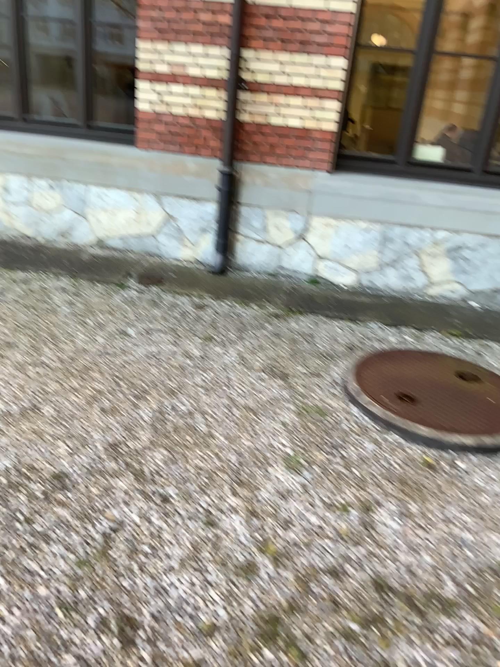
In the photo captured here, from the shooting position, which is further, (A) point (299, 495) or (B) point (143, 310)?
(B) point (143, 310)

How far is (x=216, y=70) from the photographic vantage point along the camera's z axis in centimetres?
408

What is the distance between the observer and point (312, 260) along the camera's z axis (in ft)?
14.6

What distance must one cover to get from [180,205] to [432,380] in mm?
2503

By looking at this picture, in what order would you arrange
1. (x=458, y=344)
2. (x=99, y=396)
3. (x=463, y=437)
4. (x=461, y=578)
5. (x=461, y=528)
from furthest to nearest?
(x=458, y=344), (x=99, y=396), (x=463, y=437), (x=461, y=528), (x=461, y=578)

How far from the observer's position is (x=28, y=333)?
10.6 ft

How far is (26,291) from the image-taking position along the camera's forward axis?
3803mm

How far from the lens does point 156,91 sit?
167 inches

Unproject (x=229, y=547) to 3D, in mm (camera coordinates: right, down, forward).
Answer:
(-67, 750, 1868)

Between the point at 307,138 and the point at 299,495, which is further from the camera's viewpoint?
the point at 307,138

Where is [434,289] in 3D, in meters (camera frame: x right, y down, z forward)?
(1.48, -0.29, 4.38)

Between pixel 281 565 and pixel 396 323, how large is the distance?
242cm

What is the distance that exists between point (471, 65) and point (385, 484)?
11.0 feet

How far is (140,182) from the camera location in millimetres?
4457

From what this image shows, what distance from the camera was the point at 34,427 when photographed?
2.40 m

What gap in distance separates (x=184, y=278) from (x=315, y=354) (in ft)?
4.92

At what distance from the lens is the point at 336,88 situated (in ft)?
13.3

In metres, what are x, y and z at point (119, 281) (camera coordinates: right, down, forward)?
(-0.99, -0.34, 4.22)

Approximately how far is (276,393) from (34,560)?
4.66ft

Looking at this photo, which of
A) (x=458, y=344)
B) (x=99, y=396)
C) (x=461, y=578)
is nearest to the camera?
(x=461, y=578)

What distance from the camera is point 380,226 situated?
4242 mm

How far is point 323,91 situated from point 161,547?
134 inches
